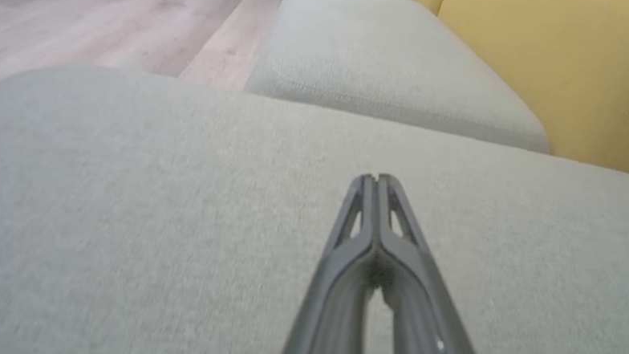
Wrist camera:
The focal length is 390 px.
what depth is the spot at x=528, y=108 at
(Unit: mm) 754 millimeters.
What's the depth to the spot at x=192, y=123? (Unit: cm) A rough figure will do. 38 centimeters.
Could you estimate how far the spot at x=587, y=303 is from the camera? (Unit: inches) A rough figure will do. 10 inches.
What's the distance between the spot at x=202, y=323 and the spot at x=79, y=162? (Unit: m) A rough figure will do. 0.17 meters.
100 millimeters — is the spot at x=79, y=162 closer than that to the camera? No.
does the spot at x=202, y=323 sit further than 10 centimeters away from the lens Yes.
